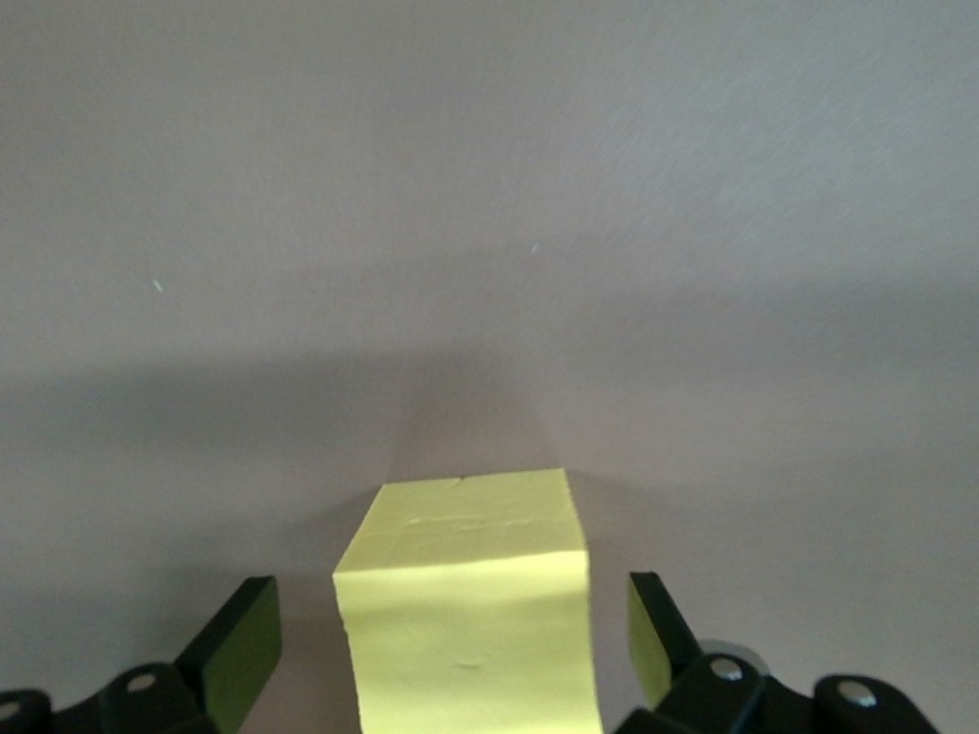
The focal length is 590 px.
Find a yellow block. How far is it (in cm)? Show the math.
Pixel: (467, 621)
Edges: (341, 618), (590, 600)
Size in the image = √((590 − 341)² + (618 − 600)²) = 250 px
Real size ≈ 5.6 cm
Depth = focal length × real size ÷ size in the image = 590 × 5.6 ÷ 250 = 13.2 cm
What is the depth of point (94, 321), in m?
0.193
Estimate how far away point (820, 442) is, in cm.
19.4
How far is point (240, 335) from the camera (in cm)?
19.3
